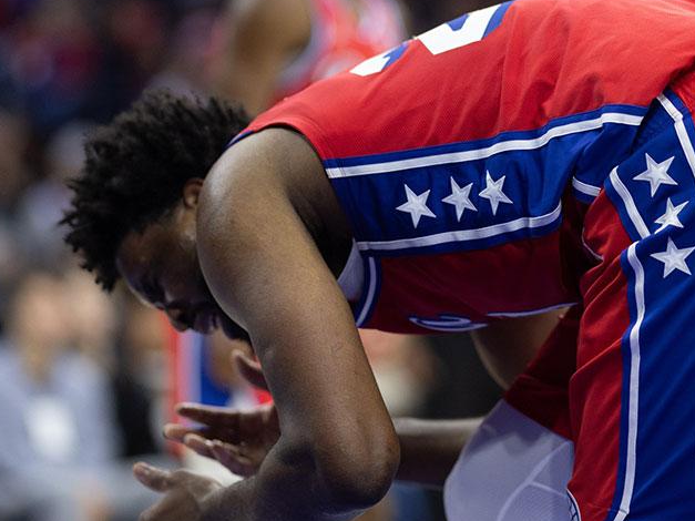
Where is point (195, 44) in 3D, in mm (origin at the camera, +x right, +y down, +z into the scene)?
(-933, -1326, 19730)

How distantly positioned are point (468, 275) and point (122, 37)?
51.9 feet

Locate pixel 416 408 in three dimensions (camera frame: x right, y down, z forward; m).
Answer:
(0.27, 0.58, 12.54)

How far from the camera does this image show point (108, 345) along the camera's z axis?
45.8 feet

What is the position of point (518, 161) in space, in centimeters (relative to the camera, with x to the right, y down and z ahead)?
(21, -12, 386)

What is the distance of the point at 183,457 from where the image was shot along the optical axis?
8239 mm

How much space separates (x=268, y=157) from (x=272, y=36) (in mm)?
3469

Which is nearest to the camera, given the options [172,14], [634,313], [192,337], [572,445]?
[634,313]

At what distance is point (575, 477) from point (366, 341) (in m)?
4.66

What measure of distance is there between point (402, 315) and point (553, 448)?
0.32 meters

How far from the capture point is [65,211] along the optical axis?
4754 millimetres

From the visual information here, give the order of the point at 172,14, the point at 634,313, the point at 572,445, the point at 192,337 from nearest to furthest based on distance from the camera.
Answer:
1. the point at 634,313
2. the point at 572,445
3. the point at 192,337
4. the point at 172,14

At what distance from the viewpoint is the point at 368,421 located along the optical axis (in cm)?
372

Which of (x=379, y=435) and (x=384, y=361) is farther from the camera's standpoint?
(x=384, y=361)

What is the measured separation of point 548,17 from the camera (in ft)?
13.2

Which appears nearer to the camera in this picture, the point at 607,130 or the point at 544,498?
the point at 607,130

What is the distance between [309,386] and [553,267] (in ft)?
1.69

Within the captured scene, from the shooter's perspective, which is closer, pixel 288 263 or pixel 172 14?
pixel 288 263

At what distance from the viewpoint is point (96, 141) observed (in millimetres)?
4445

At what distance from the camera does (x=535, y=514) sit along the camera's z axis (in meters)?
4.52

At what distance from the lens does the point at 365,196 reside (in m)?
3.97

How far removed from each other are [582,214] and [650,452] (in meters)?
0.41

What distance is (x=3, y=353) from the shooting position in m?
12.9
